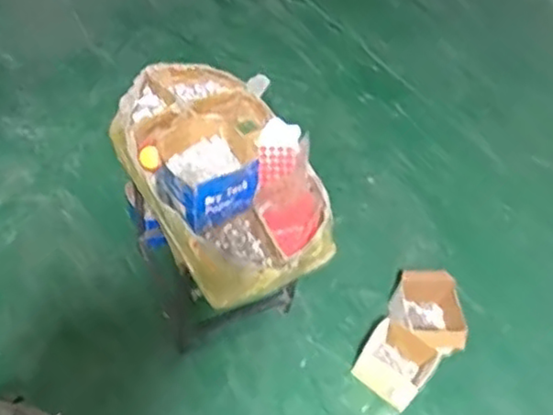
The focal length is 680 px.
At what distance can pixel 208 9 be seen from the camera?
2229 mm

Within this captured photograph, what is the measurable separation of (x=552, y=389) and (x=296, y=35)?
1254 millimetres

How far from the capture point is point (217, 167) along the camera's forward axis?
1143mm

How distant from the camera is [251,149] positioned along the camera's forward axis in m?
1.15

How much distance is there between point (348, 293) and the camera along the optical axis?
161.7cm

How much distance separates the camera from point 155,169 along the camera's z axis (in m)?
1.13

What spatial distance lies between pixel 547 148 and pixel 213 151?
1120 mm

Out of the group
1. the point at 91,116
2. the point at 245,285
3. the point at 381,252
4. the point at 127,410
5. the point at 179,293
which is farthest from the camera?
the point at 91,116

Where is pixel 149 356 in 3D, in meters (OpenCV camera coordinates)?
(-0.277, 0.323, 1.453)

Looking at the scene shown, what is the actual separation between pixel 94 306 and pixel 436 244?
33.74 inches

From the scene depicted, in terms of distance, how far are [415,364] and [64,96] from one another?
120.1 centimetres

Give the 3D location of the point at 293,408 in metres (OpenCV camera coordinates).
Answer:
(0.034, 0.428, 1.459)

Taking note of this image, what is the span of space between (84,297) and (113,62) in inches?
32.92

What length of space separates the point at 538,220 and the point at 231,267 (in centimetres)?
98.5

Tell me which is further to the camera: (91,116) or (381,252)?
(91,116)

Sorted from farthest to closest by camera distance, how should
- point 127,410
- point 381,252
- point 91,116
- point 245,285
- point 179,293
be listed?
point 91,116 > point 381,252 > point 179,293 > point 127,410 > point 245,285

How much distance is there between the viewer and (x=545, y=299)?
1.68 m

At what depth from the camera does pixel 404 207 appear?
178.7 centimetres

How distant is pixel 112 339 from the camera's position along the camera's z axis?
145.5cm

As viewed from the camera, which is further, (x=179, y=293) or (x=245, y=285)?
(x=179, y=293)

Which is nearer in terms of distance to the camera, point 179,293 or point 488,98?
point 179,293

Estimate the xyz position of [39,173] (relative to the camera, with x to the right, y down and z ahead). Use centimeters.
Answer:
(-61.2, -8.9, 170.4)

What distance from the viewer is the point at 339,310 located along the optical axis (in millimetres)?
1592
